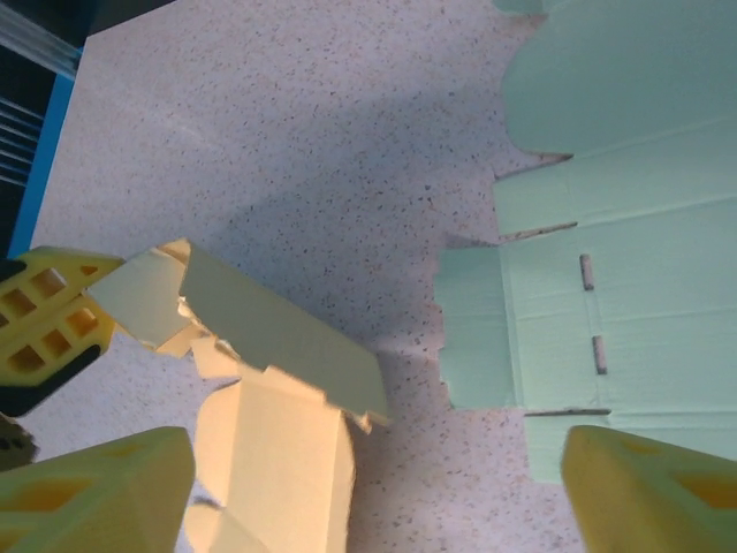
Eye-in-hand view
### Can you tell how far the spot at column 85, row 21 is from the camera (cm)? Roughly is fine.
63 centimeters from the camera.

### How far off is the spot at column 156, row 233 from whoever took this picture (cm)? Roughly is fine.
Looks like 47 centimeters.

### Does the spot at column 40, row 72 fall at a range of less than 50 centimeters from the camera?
no

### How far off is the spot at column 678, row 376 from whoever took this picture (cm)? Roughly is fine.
Maybe 22 centimeters.

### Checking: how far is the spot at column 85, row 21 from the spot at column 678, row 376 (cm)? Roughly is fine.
approx 81 centimeters

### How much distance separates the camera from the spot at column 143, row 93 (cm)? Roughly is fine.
Maybe 54 centimeters.

